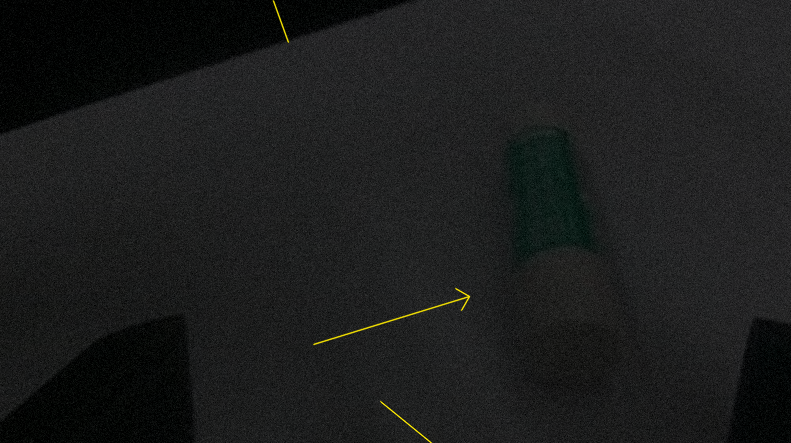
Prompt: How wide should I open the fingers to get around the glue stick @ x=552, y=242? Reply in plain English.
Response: Around 22 mm, I'd say.

